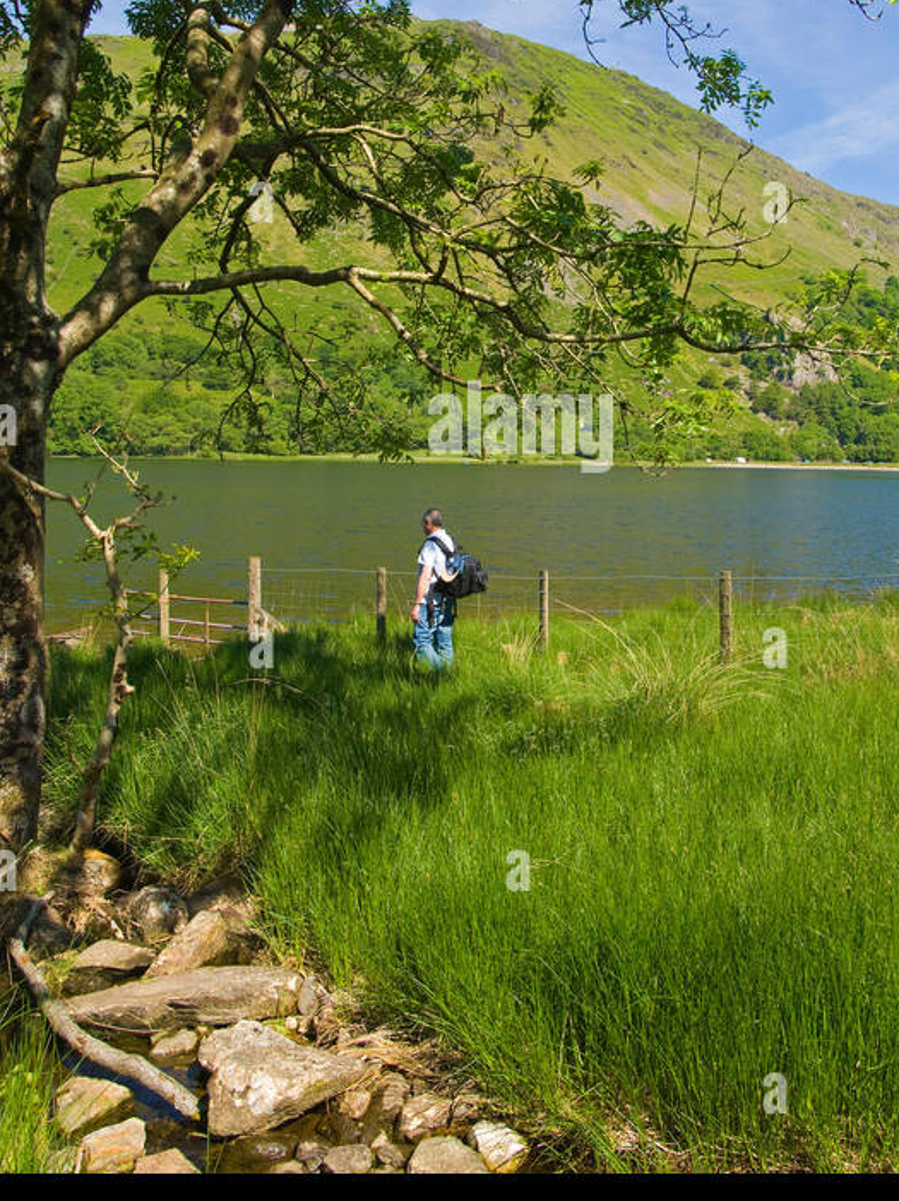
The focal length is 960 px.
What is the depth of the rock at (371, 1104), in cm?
406.2
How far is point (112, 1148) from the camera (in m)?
3.724
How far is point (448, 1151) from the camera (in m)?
3.631
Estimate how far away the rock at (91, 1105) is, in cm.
402.3
